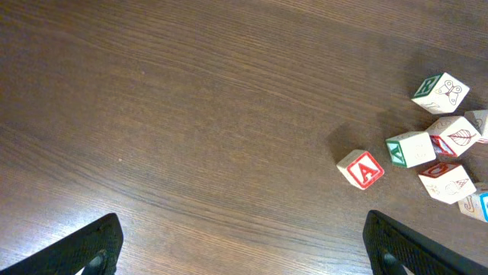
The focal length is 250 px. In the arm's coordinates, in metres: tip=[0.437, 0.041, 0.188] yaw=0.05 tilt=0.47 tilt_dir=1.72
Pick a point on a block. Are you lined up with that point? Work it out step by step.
Block: at (441, 92)
Spot straight below the gripper: (252, 169)
Error right in the picture ≈ 0.192 m
Error up in the picture ≈ 0.083 m
Picture right, in the arm's axes = (cos(yaw), sin(yaw)) = (cos(0.05), sin(0.05)) = (0.999, 0.050)
Picture up, in the arm's axes = (-sin(yaw), cos(yaw)) = (-0.050, 0.999)
Move = error right · picture right + error up · picture up = 0.192 · (0.999, 0.050) + 0.083 · (-0.050, 0.999) = (0.188, 0.093) m
Goal = tip + move = (0.437, 0.041) + (0.188, 0.093) = (0.625, 0.134) m
Distance to move = √(0.188² + 0.093²) = 0.210 m
Lined up (within 0.02 m)? 0.210 ≥ 0.02, so no
